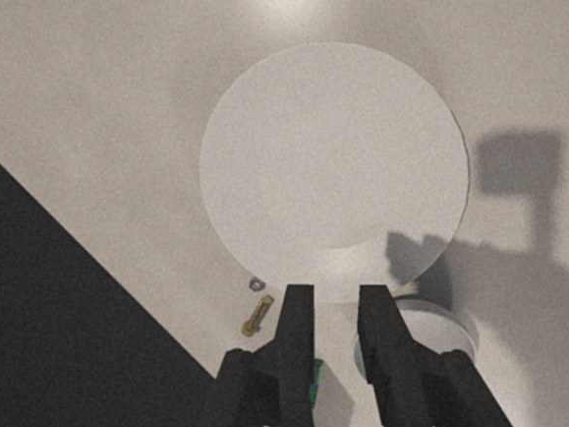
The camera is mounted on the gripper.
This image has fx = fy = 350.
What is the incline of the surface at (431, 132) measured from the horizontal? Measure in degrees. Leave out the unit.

28

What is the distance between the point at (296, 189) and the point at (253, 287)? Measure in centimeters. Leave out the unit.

11.0

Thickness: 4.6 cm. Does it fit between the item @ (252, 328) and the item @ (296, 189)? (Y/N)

N.

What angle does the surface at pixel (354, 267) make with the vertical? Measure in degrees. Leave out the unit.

64

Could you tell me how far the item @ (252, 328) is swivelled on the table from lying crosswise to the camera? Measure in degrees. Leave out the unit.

64

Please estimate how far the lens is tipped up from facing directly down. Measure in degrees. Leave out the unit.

27

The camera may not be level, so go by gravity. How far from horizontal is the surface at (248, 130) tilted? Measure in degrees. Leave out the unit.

27

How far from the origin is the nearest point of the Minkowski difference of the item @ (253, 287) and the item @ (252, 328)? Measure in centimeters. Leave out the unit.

0.6

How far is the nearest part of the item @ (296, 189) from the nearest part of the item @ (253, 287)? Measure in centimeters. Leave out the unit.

2.2

